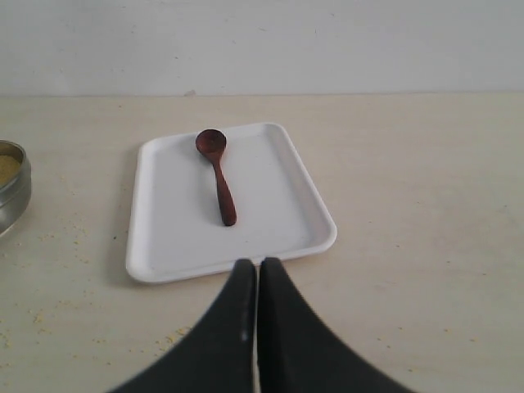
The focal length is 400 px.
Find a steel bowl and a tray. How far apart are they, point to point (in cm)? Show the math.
Steel bowl: pixel (12, 192), depth ~ 38.4 cm
Tray: pixel (278, 222), depth ~ 40.4 cm
Difference in the image plane ~ 25.3 cm
Depth difference = 40.4 - 38.4 = 2.0 cm
Total distance = sqrt(difference in the image plane**2 + depth difference**2) = sqrt(25.3**2 + 2.0**2) = 25.4 cm
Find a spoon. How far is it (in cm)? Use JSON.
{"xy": [219, 173], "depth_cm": 46.1}
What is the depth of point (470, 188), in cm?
43.1
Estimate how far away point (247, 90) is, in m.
0.67
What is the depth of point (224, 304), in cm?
8.8
